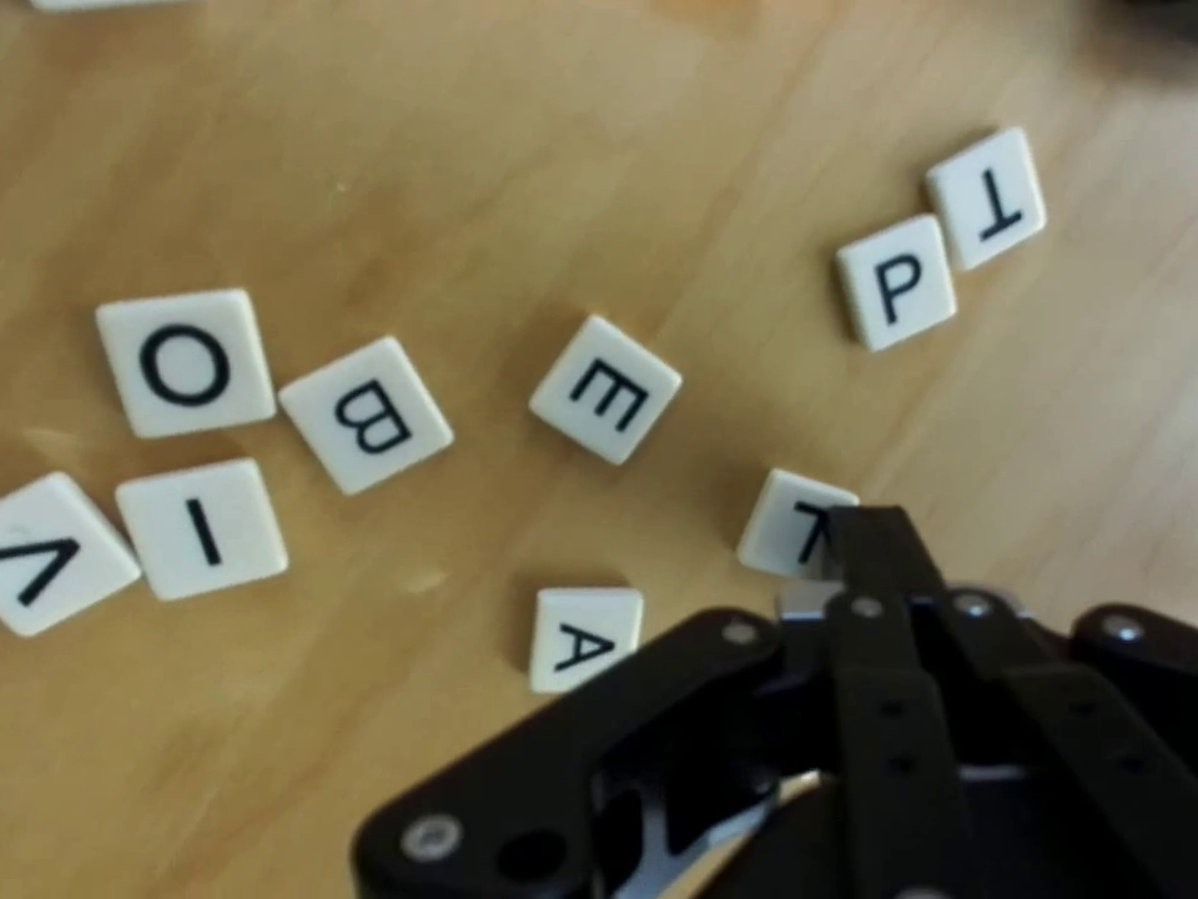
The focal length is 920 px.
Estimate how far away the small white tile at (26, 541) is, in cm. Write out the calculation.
Physical span ~ 1.9 cm
Edges: (4, 497), (65, 618)
Span in the image = sqrt((65 - 4)**2 + (618 - 497)**2) = 136 px
Depth = focal length * physical span / span in the image = 920 * 1.9 / 136 = 12.9 cm
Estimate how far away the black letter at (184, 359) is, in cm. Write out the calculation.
Physical span ~ 1.1 cm
Edges: (184, 325), (184, 405)
Span in the image = 405 - 325 = 80 px
Depth = focal length * physical span / span in the image = 920 * 1.1 / 80 = 12.7 cm
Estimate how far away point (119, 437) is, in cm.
13.0
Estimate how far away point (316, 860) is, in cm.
16.3
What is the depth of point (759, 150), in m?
0.147
